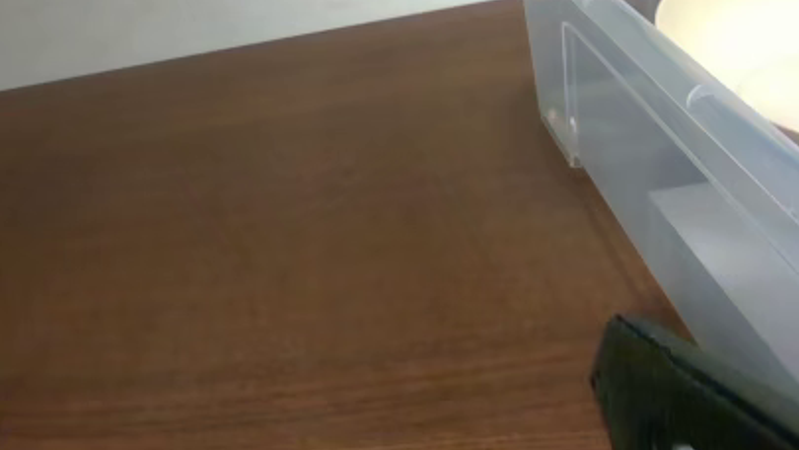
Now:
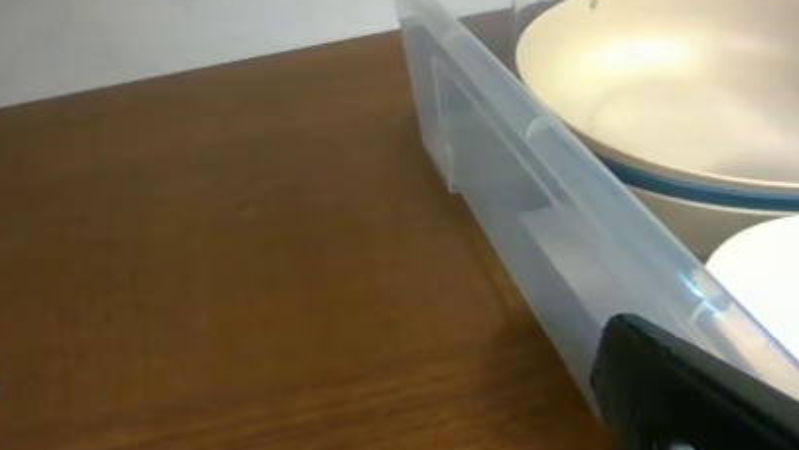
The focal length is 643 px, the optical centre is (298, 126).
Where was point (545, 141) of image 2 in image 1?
[705, 110]
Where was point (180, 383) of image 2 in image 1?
[289, 344]
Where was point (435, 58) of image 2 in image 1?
[565, 23]
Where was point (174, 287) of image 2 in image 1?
[282, 249]
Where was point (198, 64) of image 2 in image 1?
[303, 30]
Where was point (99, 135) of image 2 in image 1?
[207, 98]
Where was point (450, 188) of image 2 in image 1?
[572, 163]
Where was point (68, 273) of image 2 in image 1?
[178, 230]
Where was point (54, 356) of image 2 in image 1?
[166, 308]
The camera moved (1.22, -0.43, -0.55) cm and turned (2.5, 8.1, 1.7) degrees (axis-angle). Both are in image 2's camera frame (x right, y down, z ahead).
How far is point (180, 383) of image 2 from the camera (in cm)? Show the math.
In image 1: (289, 344)
Lens distortion: small
Without the rotation = (289, 344) rotated by (-2.5, -8.1, -1.7) degrees = (204, 380)
Shift in x = 204 − 180 = 24 px
Pixels from centre = 204 − 298 = -94 px
Depth = (focal length × move right − pixels from centre × move ahead) / shift = (643 × 1.22 − (-94) × (-0.55)) / 24 = (784.46 − 51.7) / 24 = 732.76 / 24 = 30.5 cm
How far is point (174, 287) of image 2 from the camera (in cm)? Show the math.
In image 1: (282, 249)
Lens distortion: small
Without the rotation = (282, 249) rotated by (-2.5, -8.1, -1.7) degrees = (194, 282)
Shift in x = 194 − 174 = 20 px
Pixels from centre = 194 − 298 = -104 px
Depth = (focal length × move right − pixels from centre × move ahead) / shift = (643 × 1.22 − (-104) × (-0.55)) / 20 = (784.46 − 57.2) / 20 = 727.26 / 20 = 36.4 cm
